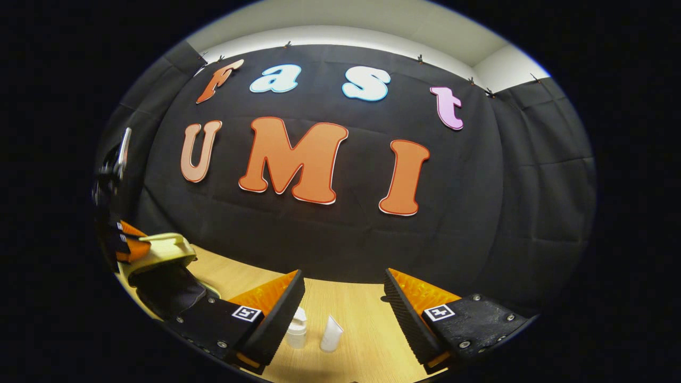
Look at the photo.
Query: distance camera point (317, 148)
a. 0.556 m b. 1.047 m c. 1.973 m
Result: a. 0.556 m
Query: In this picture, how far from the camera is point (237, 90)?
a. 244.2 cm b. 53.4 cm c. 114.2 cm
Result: b. 53.4 cm
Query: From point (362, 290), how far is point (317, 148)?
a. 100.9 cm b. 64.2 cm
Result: b. 64.2 cm
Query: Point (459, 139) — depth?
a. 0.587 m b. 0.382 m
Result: a. 0.587 m
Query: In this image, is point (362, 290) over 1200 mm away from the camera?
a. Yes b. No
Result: b. No
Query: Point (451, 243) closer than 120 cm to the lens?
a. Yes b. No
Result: a. Yes
